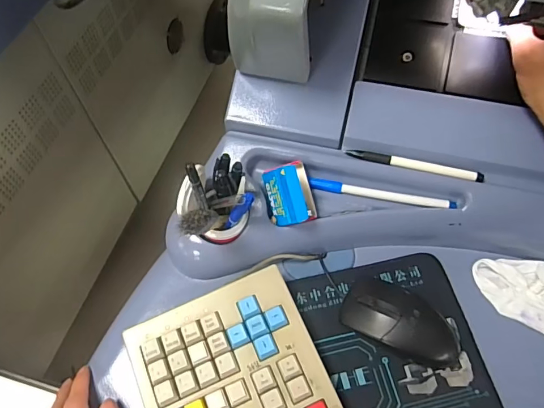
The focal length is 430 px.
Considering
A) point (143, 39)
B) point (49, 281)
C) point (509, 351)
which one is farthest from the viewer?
point (143, 39)

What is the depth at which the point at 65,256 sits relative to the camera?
0.957 m

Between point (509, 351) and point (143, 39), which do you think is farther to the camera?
point (143, 39)

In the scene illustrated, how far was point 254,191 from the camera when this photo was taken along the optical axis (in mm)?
443

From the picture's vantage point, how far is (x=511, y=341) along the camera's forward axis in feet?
1.326

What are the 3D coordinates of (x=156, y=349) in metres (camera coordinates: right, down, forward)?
(-0.103, 0.129, 0.379)

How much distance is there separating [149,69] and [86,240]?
1.510ft

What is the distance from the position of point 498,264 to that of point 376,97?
21.2cm

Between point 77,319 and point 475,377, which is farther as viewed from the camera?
point 77,319

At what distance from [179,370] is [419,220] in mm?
271

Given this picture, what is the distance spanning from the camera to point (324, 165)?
44.3 cm

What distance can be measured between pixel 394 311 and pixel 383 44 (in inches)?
11.09

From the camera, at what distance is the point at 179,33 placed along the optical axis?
3.802ft

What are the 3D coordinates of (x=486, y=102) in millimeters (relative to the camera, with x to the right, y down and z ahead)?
(213, -101, 423)

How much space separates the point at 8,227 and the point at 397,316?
0.709 metres

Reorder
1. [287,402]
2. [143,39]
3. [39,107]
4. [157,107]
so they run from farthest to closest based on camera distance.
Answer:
[157,107]
[143,39]
[39,107]
[287,402]

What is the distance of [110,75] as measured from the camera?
95.5cm

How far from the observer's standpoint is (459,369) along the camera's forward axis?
1.293ft

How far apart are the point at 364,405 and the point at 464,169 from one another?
0.244 metres

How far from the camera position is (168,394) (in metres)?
0.366

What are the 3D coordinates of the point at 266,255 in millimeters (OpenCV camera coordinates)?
(-6, 53, 432)

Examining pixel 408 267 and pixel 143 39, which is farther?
pixel 143 39

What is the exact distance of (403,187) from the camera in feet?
1.429
